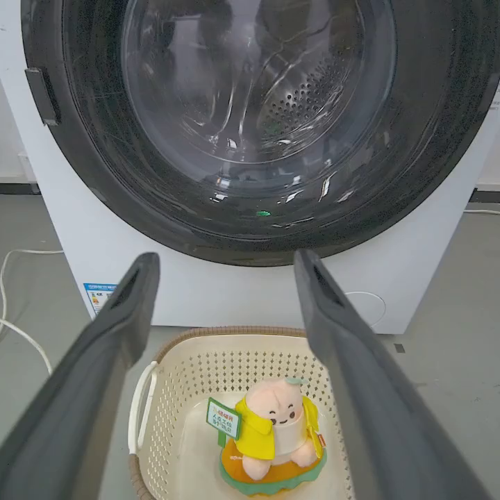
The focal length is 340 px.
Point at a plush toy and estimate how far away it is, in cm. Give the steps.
Pixel: (277, 448)
Opposite edges: (231, 440), (317, 433)
Apparent size = sqrt((317 - 231)^2 + (440 - 433)^2) = 86 px
Real size: about 11.2 cm
Depth = focal length * real size / apparent size = 340 * 11.2 / 86 = 44.3 cm
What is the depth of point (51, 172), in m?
0.46
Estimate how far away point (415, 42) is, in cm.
32.6
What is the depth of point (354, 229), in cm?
43.6
